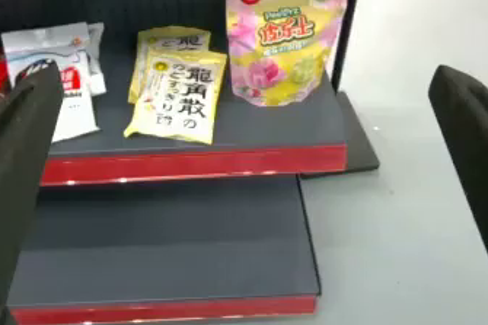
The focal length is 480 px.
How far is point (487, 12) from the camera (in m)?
1.855
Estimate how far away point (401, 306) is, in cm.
108.1
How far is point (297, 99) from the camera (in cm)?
79.0
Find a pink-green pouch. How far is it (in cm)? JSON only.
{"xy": [284, 38], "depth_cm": 70.6}
